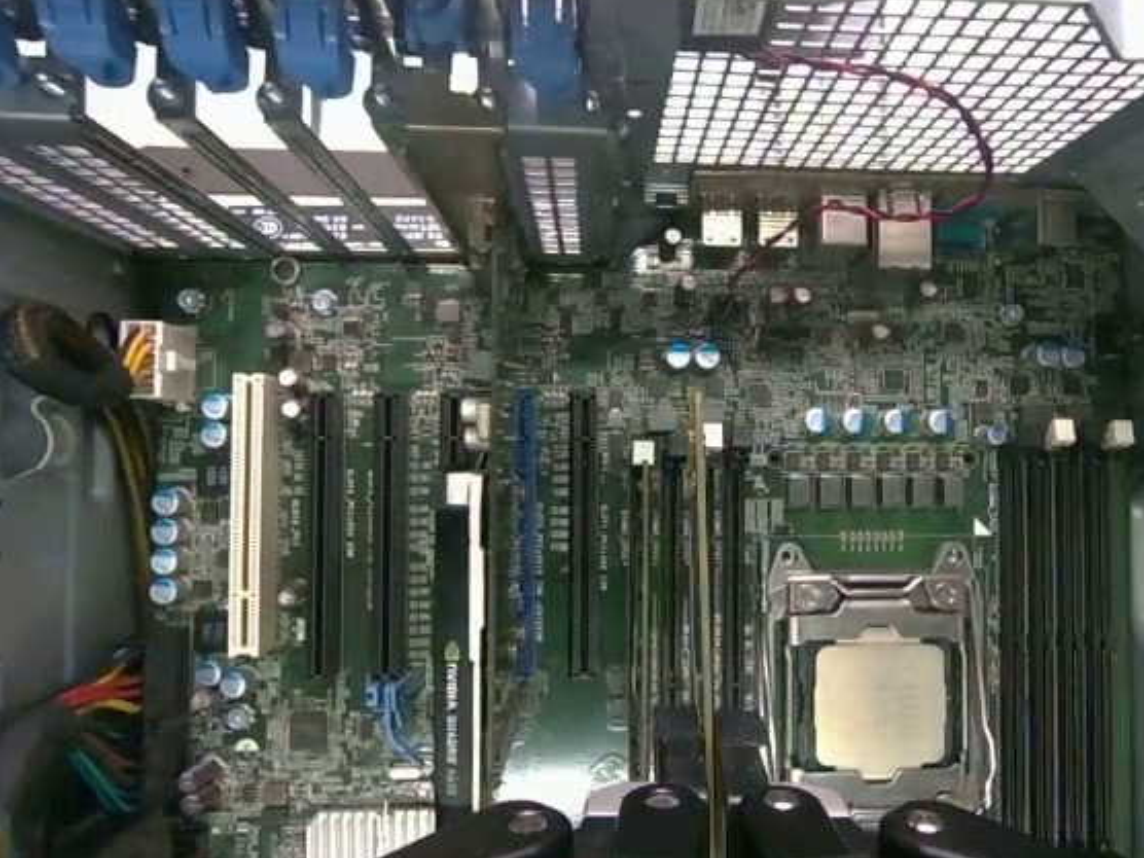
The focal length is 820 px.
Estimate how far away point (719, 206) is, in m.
0.254
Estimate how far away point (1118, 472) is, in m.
0.278
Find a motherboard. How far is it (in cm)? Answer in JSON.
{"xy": [472, 472], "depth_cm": 20.5}
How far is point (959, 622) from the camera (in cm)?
26.7
